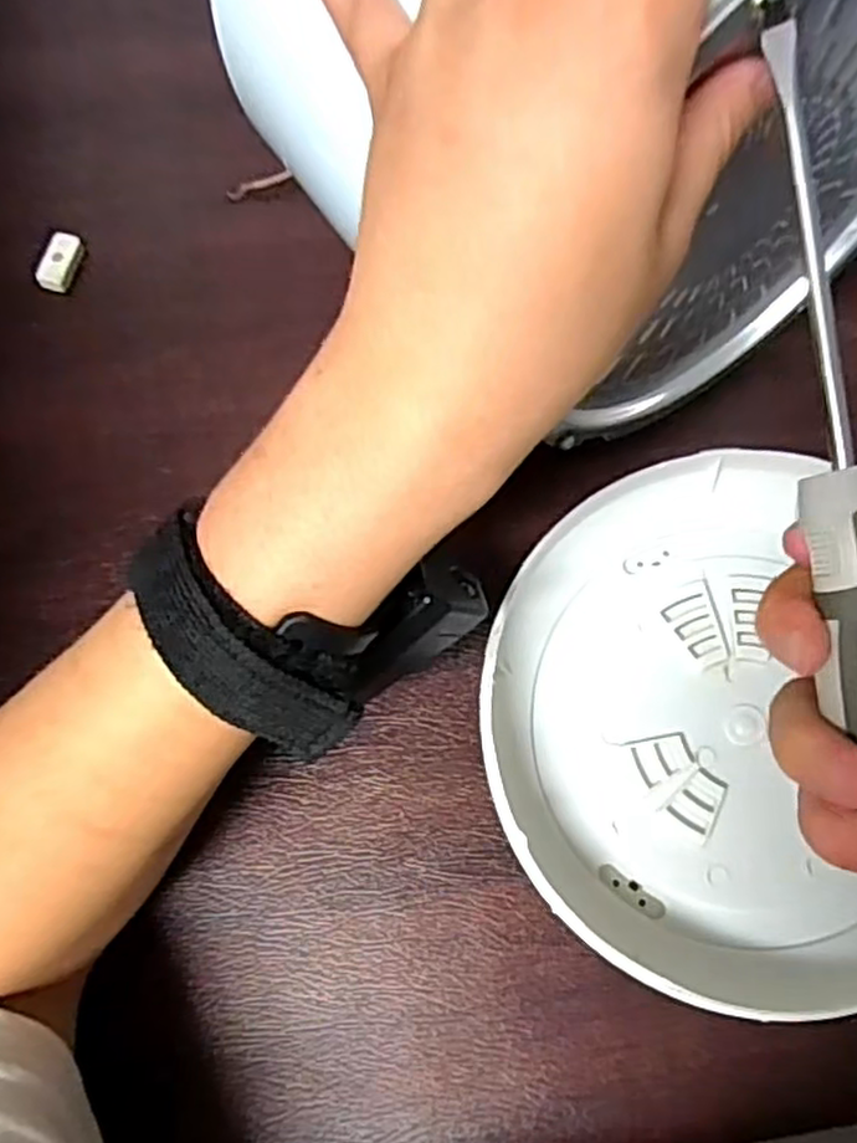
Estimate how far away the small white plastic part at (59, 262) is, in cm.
37.4
